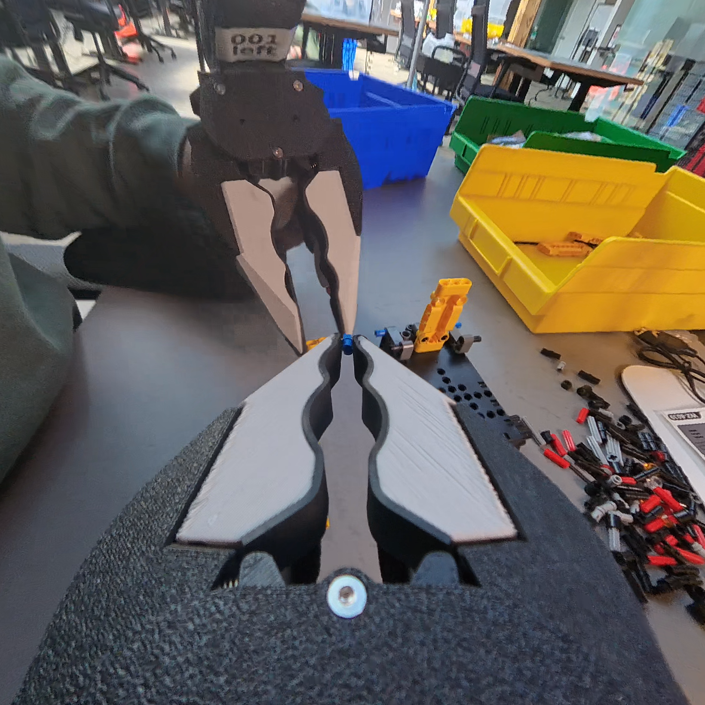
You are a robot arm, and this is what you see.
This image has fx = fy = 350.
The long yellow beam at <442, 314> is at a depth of 24.1 cm.
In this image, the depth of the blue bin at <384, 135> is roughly 48.2 cm.
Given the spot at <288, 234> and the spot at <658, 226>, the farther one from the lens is the spot at <658, 226>.
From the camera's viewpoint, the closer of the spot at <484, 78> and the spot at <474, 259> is the spot at <474, 259>.
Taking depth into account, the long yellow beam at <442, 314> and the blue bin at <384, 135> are 35.7 cm apart.
